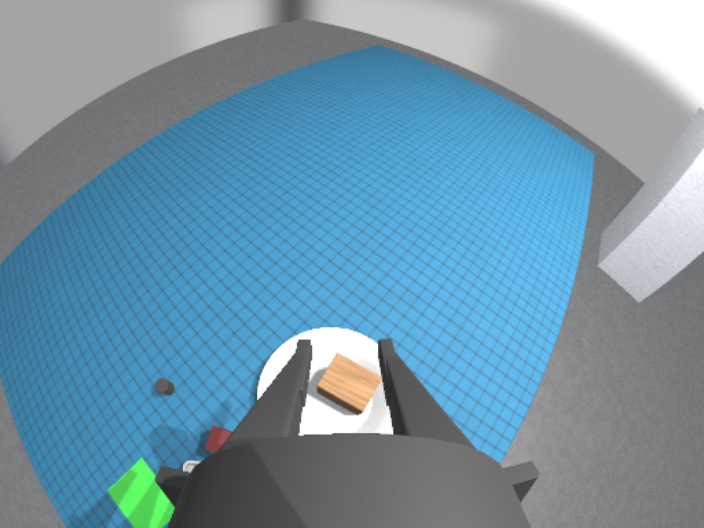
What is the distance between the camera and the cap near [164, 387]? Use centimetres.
approx. 37.9 centimetres
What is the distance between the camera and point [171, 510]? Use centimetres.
approx. 29.4 centimetres
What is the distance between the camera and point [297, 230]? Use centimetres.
approx. 58.8 centimetres
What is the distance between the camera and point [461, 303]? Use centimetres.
approx. 53.1 centimetres
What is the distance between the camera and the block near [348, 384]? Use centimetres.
approx. 37.4 centimetres
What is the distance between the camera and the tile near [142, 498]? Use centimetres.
approx. 29.3 centimetres
